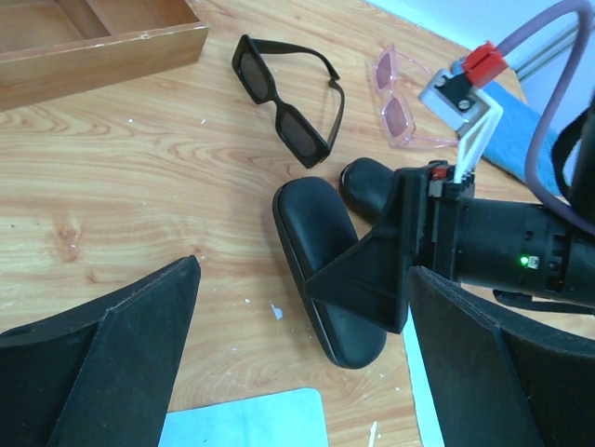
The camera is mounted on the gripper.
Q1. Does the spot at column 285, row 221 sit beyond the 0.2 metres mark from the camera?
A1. yep

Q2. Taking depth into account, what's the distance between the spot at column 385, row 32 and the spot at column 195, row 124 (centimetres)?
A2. approx 39.1 centimetres

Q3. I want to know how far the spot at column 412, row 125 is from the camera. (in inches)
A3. The spot at column 412, row 125 sits about 17.2 inches away.

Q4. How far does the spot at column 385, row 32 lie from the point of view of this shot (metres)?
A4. That's 0.573 metres.

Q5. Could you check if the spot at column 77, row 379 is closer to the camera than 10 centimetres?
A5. yep

